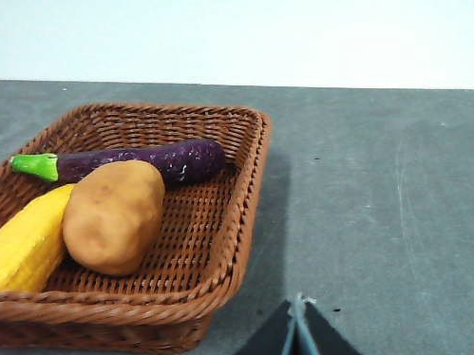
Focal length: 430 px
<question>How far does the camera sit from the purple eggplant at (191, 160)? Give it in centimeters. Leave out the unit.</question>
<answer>37.5</answer>
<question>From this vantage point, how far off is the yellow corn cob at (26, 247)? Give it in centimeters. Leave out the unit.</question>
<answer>25.4</answer>
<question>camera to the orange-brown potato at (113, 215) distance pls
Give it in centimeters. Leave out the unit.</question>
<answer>26.8</answer>
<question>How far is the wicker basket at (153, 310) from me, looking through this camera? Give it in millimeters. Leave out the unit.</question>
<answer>206</answer>
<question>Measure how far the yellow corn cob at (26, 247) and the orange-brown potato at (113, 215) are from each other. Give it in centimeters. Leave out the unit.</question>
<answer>5.1</answer>
